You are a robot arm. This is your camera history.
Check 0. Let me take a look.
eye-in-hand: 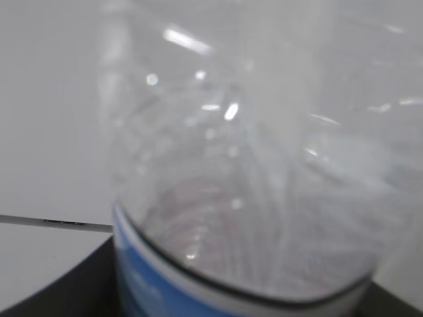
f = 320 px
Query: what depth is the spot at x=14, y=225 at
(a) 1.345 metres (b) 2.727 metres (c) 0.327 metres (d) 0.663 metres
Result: c
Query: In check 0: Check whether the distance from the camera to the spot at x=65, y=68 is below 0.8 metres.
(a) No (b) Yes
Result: b
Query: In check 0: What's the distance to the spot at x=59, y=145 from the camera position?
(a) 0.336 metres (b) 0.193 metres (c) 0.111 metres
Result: a
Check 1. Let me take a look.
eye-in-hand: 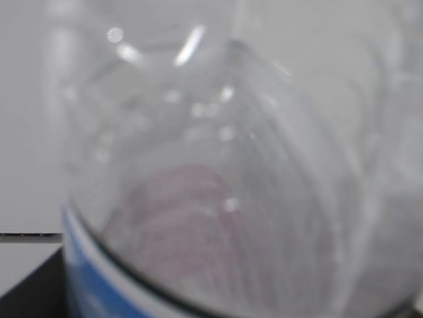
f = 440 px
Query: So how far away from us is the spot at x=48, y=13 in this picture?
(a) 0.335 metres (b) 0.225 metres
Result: a
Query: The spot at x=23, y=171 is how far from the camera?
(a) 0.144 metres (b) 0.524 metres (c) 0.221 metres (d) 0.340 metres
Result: d
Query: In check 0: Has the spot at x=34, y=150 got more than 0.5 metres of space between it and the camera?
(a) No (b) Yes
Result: a
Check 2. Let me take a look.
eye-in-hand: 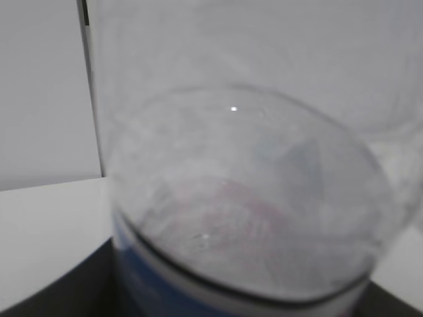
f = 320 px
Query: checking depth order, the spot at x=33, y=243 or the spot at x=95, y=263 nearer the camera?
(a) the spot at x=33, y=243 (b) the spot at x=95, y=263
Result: b
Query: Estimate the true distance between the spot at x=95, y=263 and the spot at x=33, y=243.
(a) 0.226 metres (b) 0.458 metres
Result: a
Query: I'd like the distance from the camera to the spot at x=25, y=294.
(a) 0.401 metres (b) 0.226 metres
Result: b
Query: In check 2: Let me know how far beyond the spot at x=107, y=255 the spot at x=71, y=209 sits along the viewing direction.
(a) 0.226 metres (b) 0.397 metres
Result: a
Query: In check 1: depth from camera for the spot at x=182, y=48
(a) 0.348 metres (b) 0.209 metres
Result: a
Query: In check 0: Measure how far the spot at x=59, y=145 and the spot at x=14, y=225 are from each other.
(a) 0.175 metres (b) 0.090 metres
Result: b
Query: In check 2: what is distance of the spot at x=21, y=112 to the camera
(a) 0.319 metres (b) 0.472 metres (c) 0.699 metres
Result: a
